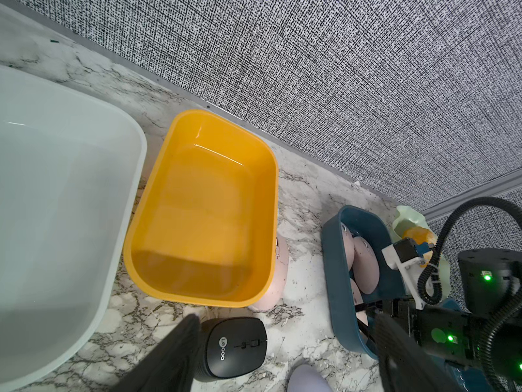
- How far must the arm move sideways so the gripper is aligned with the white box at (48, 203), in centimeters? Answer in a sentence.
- The horizontal offset in the image from the tool tip to the white box at (48, 203) is 24.5 cm to the left.
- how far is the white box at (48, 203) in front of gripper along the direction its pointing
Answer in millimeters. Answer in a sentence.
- The gripper's remaining advance to be level with the white box at (48, 203) is 140 mm.
